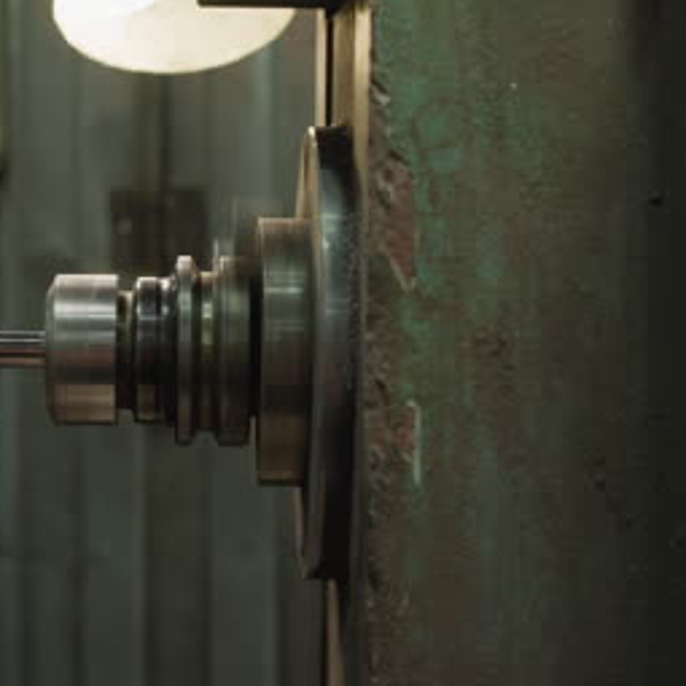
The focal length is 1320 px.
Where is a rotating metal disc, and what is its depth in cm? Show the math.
Location: (329, 345)
Opposite edges: (329, 577), (334, 130)
Size in the image = sqrt((334 - 329)^2 + (577 - 130)^2) = 447 px
Real size ≈ 21.9 cm
Depth = focal length * real size / size in the image = 1320 * 21.9 / 447 = 64.7 cm
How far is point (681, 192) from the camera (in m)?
0.591
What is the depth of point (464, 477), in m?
0.593
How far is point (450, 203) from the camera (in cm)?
59.3
